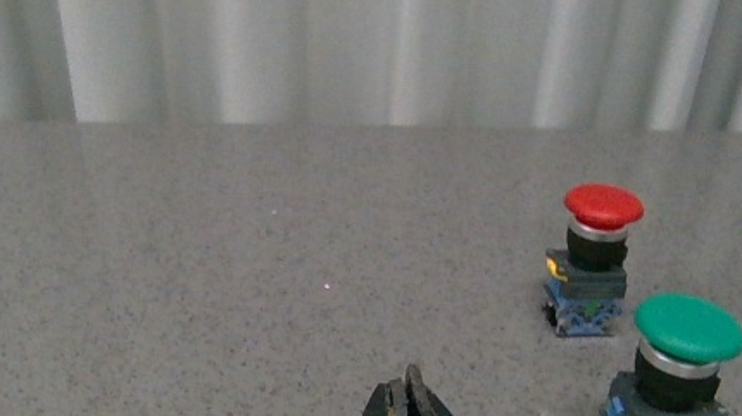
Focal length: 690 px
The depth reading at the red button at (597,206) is 33.8 centimetres.
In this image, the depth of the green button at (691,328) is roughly 24.9 centimetres.
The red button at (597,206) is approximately 3.5 centimetres in width.
